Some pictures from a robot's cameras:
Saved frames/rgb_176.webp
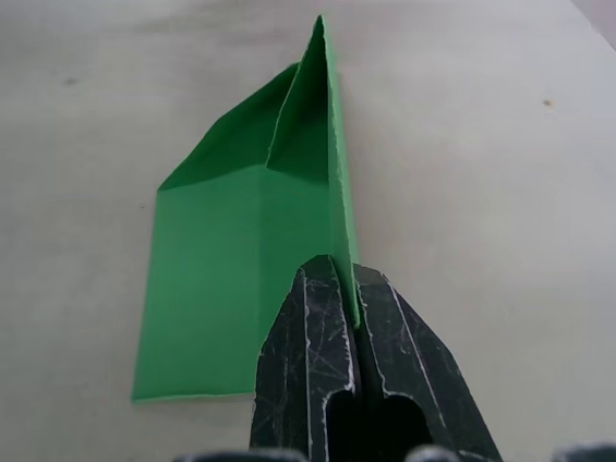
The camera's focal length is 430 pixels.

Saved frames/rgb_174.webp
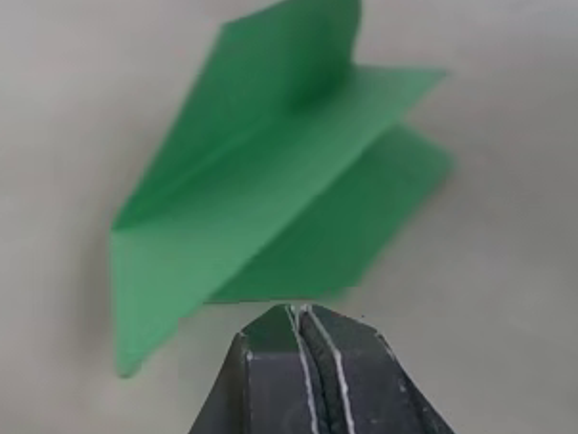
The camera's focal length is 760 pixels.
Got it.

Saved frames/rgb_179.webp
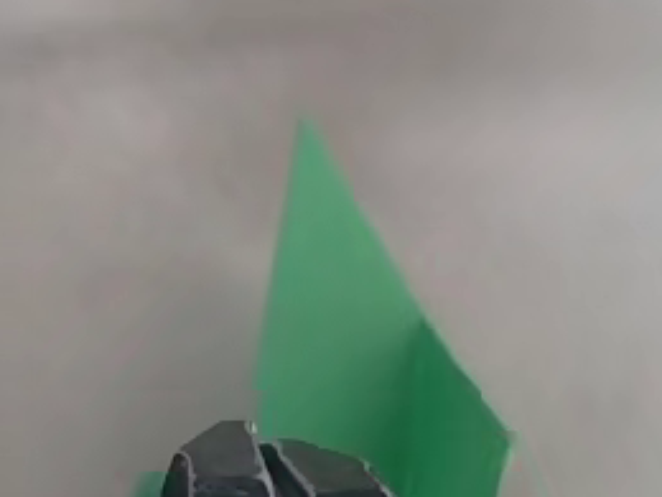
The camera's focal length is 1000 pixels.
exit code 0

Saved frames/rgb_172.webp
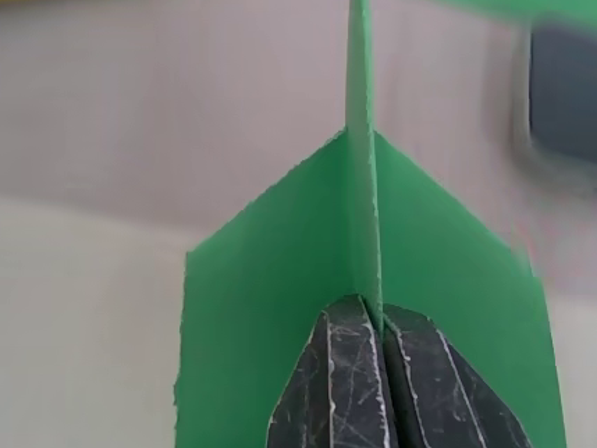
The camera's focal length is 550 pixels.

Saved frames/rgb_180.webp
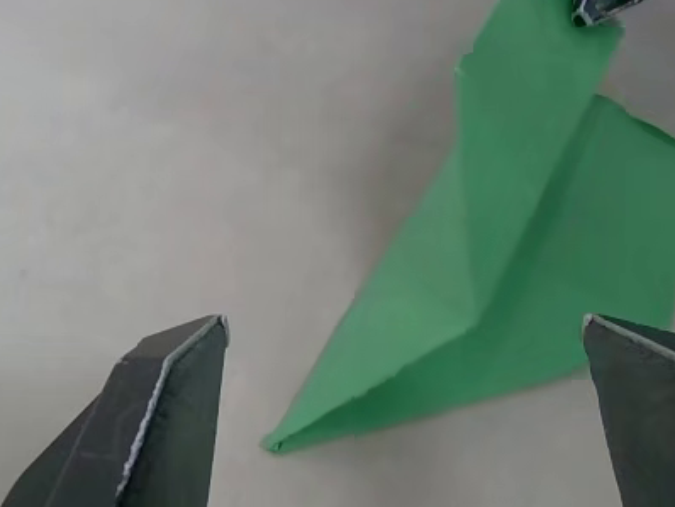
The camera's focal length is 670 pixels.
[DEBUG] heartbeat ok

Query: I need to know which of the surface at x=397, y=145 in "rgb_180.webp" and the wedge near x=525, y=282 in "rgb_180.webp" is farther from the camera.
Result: The surface at x=397, y=145 in "rgb_180.webp".
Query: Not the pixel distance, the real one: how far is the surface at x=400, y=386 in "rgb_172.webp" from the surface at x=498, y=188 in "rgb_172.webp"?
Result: They're about 14.6 cm apart.
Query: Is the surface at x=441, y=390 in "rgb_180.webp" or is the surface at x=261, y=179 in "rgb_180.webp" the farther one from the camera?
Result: The surface at x=261, y=179 in "rgb_180.webp" is further.
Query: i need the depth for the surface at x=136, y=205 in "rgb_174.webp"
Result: Roughly 19.0 cm from the viewpoint.
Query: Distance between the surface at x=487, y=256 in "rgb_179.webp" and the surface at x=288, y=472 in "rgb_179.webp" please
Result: Just about 15.3 cm.
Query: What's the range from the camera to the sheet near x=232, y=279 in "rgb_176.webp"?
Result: It's roughly 13.8 cm from the lens.
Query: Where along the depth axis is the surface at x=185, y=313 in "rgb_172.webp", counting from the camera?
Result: The depth is 15.6 cm.
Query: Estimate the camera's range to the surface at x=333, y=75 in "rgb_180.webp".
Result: 21.8 cm from the camera.
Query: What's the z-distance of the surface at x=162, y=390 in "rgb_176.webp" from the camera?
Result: Approximately 12.5 cm.
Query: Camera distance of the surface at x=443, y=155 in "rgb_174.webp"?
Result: The surface at x=443, y=155 in "rgb_174.webp" sits about 24.4 cm away.
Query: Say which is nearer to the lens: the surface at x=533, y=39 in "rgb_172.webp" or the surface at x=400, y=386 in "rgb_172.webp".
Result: It's the surface at x=400, y=386 in "rgb_172.webp".
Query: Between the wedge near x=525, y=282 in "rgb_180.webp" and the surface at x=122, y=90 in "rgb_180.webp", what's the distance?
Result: Straight line: 13.2 cm.
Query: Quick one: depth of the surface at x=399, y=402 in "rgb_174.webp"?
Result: Looks like 6.9 cm.
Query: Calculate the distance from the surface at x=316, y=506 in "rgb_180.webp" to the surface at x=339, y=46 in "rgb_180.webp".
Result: 15.2 cm or so.
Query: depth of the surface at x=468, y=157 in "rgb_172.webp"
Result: 19.9 cm or so.
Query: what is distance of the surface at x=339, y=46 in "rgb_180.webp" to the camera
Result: 22.7 cm from the camera.
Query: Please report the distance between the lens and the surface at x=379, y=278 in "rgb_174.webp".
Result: I'd say 20.4 cm.
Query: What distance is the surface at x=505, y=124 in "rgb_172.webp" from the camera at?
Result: Maybe 20.8 cm.
